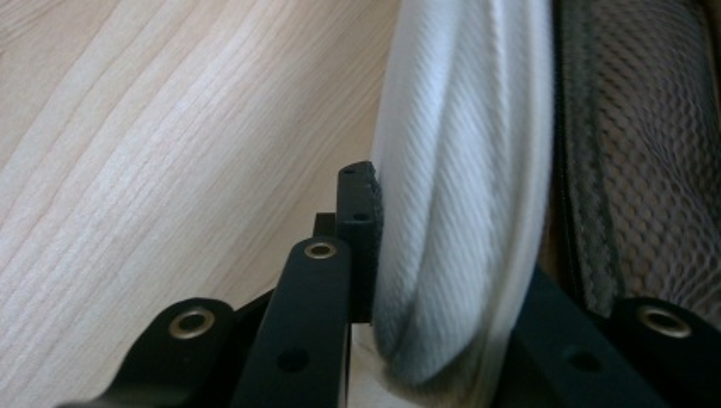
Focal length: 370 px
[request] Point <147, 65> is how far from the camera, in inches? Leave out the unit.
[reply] 5.9
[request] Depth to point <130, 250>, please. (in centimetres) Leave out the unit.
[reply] 13.1
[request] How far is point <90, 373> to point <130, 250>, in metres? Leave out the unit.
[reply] 0.041
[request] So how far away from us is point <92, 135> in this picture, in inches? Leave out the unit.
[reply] 5.4
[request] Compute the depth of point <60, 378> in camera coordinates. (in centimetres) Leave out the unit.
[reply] 11.7
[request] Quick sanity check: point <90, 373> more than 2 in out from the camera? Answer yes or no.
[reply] Yes
